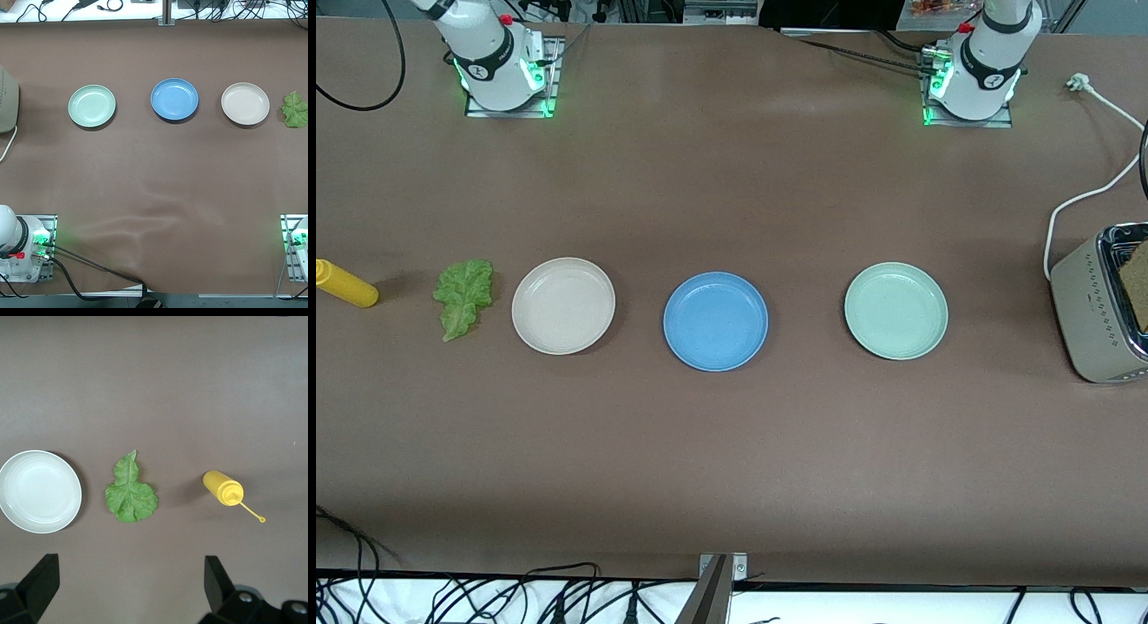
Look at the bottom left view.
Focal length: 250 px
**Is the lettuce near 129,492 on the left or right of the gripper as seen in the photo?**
left

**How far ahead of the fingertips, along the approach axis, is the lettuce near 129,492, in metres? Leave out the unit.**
0.410

